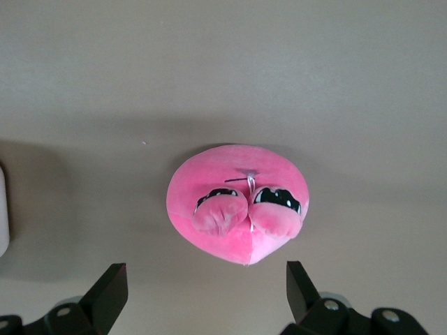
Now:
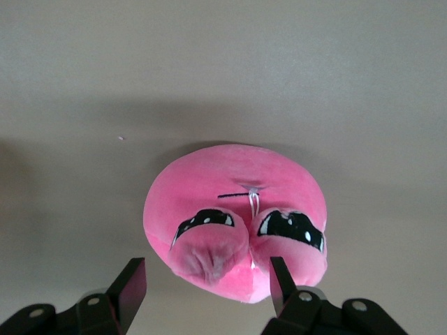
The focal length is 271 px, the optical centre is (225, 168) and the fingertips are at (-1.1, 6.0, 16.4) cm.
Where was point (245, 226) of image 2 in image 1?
[245, 198]
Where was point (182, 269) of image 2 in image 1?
[203, 226]
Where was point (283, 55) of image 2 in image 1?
[272, 75]
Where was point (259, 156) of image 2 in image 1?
[255, 152]
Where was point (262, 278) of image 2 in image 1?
[258, 239]
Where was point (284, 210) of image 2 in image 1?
[272, 187]
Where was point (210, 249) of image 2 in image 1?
[222, 209]
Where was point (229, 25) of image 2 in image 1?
[229, 53]
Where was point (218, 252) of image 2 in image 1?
[227, 210]
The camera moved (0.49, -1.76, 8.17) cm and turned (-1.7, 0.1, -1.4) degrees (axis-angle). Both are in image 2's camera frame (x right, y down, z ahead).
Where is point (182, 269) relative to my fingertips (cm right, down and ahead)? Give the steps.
In image 1: (203, 226)
Lens distortion: small
Corrected for the turn = (203, 226) rotated by (1.7, -0.1, 1.4) degrees = (201, 217)
Parallax in y = 217 − 269 = -52 px
Pixels from centre = 217 − 168 = 49 px
Depth = (focal length × move down − pixels from centre × move ahead) ÷ parallax = (271 × (-1.76) − 49 × 8.17) ÷ (-52) = (-476.96 − 400.33) ÷ (-52) = -877.29 ÷ (-52) = 16.9 cm
Right of the camera = (x − centre x) × depth ÷ focal length = (182 − 225) × 16.9 ÷ 271 = -2.7 cm
Down from the camera = (y − centre y) × depth ÷ focal length = (269 − 168) × 16.9 ÷ 271 = 6.3 cm
Offset = (right, down, depth) − fingertips = (-2.7, 6.3, 16.9) − (-1.1, 6.0, 16.4) = (-1.6, 0.3, 0.5) cm
Would the fingertips close on that exact spot? yes
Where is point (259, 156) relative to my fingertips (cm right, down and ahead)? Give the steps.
In image 1: (255, 152)
Lens distortion: small, but the parallax is too slight for a reliable depth
Depth ≈ 26.4 cm
Right of the camera = (x − centre x) × depth ÷ focal length = (259 − 225) × 26.4 ÷ 271 = 3.3 cm
Down from the camera = (y − centre y) × depth ÷ focal length = (156 − 168) × 26.4 ÷ 271 = -1.2 cm
Offset = (right, down, depth) − fingertips = (3.3, -1.2, 26.4) − (-1.1, 6.0, 16.4) = (4.4, -7.2, 10.0) cm
Would the fingertips close on that exact spot? no
